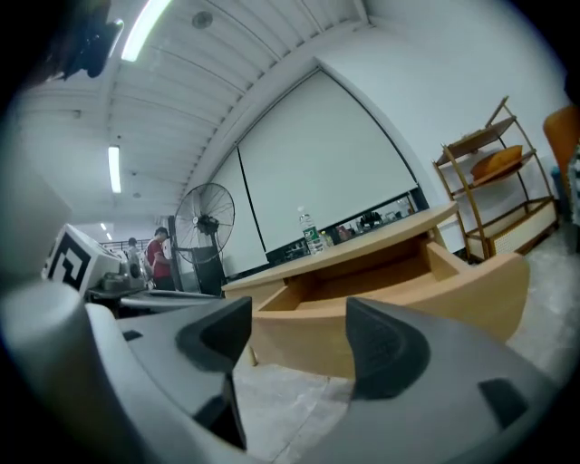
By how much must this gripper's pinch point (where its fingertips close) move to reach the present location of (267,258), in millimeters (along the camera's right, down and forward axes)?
(-348, 306, 1688)

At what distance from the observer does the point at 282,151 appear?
5.109 ft

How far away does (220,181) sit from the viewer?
7.886ft

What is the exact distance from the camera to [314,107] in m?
1.285

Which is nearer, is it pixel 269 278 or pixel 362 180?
pixel 269 278

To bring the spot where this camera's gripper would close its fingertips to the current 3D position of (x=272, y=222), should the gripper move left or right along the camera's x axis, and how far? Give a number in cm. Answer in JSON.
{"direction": "left", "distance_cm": 26.7}

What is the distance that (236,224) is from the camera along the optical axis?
2.122m

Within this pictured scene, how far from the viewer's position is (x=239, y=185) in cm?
204.2

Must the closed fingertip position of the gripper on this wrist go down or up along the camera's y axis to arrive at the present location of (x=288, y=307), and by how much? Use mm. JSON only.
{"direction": "down", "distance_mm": 138}

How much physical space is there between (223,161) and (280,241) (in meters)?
2.063

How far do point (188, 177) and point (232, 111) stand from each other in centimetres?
193.9

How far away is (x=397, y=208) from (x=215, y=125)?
299.7 centimetres

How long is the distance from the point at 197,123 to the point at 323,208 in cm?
254.2

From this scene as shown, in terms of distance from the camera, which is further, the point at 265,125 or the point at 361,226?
the point at 265,125

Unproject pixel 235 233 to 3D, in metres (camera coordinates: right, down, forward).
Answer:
(-0.974, 0.023, 2.151)

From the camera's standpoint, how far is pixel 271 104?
1.610m

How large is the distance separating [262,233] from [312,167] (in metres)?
1.024

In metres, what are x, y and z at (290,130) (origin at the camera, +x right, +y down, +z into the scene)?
(-0.049, -1.267, 1.477)

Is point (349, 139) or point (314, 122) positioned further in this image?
point (314, 122)

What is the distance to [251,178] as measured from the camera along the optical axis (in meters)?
1.880

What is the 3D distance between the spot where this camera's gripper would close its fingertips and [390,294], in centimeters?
23.0

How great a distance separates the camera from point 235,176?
6.925 ft

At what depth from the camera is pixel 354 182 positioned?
44.88 inches

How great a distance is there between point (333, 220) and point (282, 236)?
2.065 feet

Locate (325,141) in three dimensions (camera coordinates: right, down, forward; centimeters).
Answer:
(32.4, -93.4, 125.5)

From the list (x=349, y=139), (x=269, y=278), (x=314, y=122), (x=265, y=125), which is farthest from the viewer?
(x=265, y=125)

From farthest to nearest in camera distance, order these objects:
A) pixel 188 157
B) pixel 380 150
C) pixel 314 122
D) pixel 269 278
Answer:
pixel 188 157
pixel 314 122
pixel 380 150
pixel 269 278
